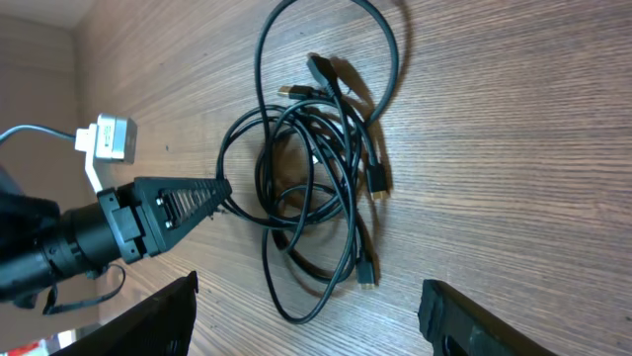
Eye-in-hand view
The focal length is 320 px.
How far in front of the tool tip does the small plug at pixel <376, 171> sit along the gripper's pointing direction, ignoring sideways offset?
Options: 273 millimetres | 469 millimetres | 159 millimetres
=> 159 millimetres
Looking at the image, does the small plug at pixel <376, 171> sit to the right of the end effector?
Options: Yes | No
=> Yes
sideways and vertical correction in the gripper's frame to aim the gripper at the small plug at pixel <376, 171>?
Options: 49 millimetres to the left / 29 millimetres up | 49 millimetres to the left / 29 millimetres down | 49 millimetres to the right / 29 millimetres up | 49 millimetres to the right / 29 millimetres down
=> 49 millimetres to the right / 29 millimetres down
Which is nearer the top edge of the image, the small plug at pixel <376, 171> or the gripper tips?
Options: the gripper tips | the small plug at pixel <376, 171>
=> the small plug at pixel <376, 171>
